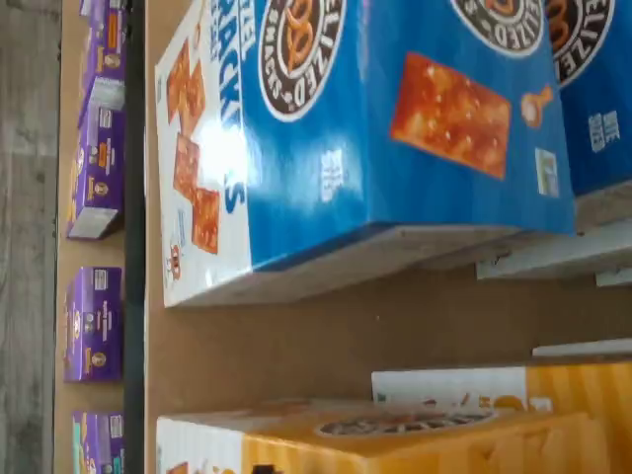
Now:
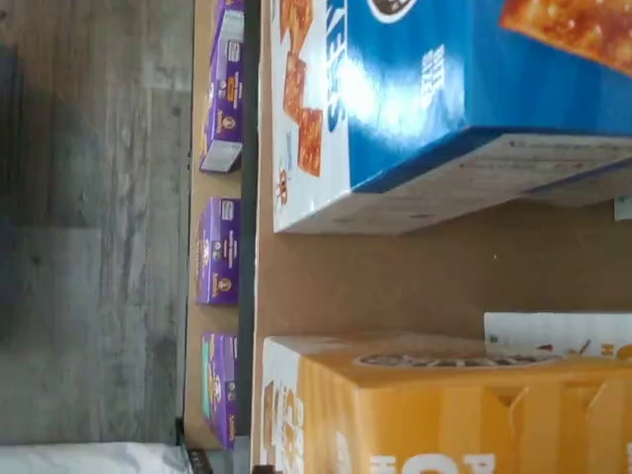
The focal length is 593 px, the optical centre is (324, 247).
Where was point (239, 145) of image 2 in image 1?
[113, 211]
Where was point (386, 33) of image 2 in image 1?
[283, 130]
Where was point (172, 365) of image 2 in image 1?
[37, 452]
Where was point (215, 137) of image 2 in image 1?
[86, 204]
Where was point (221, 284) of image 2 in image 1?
[95, 359]
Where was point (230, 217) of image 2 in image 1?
[104, 287]
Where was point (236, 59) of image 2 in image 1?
[108, 126]
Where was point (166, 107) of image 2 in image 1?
[28, 172]
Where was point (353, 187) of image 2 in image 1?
[254, 266]
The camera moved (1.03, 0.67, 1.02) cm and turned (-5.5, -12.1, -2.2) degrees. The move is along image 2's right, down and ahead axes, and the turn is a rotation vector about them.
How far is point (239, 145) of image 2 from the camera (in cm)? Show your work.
Same point in image 1: (113, 211)
Lens distortion: small
Corrected for the turn = (113, 211) rotated by (5.5, 12.1, 2.2) degrees = (247, 151)
Disparity in x = 247 - 239 = 8 px, too small to triangulate
Estimated depth: about 81.1 cm
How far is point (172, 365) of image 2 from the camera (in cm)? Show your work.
Same point in image 1: (37, 452)
Lens distortion: small
Corrected for the turn = (37, 452) rotated by (5.5, 12.1, 2.2) degrees = (179, 370)
Disparity in x = 179 - 172 = 7 px, too small to triangulate
Estimated depth: about 99.5 cm
